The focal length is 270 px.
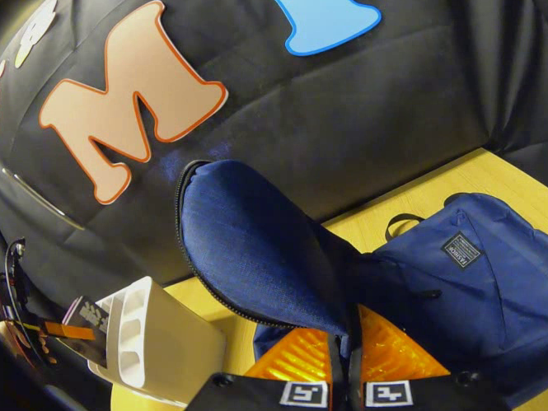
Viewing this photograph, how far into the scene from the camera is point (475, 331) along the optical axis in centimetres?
15.9

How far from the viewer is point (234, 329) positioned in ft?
1.456

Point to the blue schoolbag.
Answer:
(502, 298)

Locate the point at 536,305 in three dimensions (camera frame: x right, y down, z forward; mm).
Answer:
(223, 111, 129)

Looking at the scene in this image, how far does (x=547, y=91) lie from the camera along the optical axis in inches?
9.34

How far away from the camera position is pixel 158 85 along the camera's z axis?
0.355 meters

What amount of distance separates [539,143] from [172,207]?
76.1 centimetres

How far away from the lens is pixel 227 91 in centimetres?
35.5

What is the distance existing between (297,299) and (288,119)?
32.9 cm

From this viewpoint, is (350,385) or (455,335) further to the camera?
(455,335)

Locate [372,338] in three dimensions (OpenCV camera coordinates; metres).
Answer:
(0.038, 0.066, 0.094)

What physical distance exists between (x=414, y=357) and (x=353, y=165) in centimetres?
37.6

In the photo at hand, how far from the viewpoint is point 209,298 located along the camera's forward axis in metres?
0.555

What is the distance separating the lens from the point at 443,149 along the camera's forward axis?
0.385 meters

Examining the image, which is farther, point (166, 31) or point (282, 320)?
point (166, 31)

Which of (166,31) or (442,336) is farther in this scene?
(166,31)

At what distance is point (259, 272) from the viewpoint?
0.110 m

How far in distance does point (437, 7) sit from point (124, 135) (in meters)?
0.573

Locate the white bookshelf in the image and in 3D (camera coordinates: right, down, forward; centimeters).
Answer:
(157, 343), at (-18.1, 21.4, 30.0)
